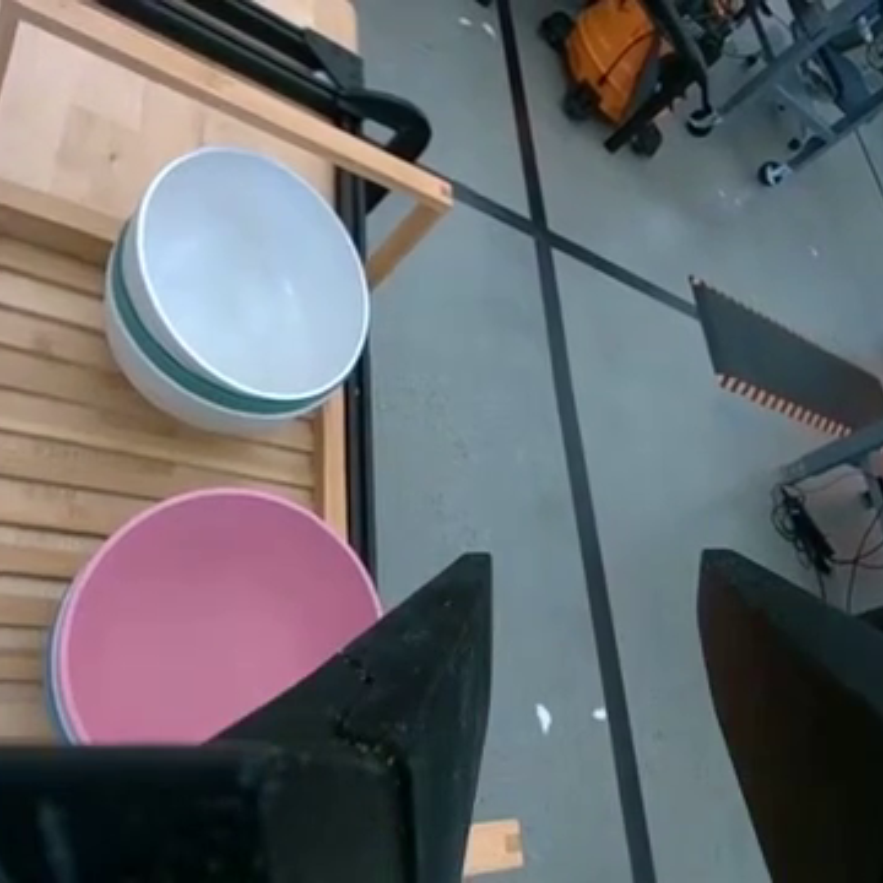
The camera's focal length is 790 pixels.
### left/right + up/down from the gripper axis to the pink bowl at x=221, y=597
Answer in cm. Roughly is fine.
Go 16 cm to the left and 15 cm down.

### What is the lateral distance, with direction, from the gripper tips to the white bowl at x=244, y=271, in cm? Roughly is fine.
Just about 17 cm to the left.

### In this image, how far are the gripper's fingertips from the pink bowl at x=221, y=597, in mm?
The gap is 329 mm.

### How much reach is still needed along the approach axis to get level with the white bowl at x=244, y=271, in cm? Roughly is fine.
I'd say 38 cm.

